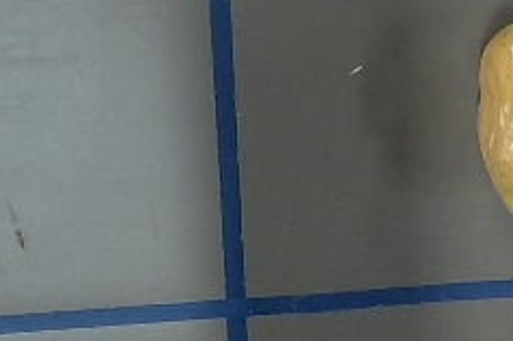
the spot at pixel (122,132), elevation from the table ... 0.00 m.
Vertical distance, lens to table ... 0.45 m.
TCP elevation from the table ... 0.30 m.
